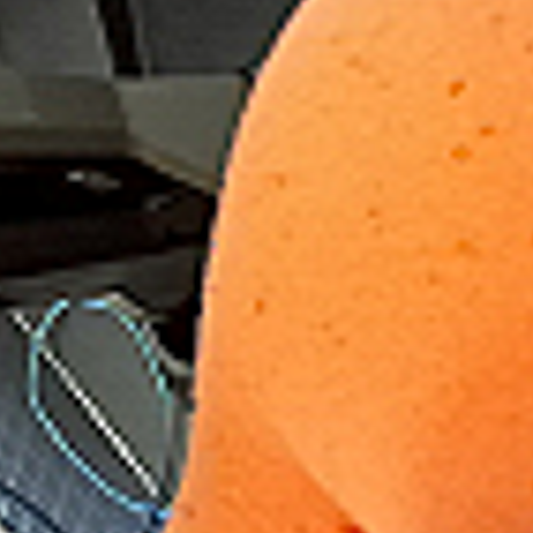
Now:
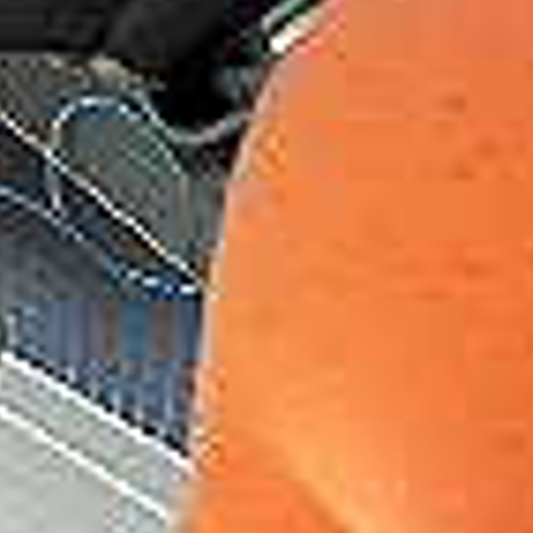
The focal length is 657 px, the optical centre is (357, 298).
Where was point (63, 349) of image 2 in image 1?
out of view
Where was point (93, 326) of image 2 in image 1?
[37, 465]
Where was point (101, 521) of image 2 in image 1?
out of view
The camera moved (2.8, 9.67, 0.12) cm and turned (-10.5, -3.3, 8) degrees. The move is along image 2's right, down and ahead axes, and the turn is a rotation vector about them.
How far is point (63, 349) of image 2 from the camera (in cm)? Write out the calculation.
In image 1: out of view, so can't triangulate
Depth by eye ~ 130.6 cm
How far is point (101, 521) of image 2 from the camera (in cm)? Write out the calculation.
In image 1: out of view, so can't triangulate
Depth by eye ~ 119.3 cm
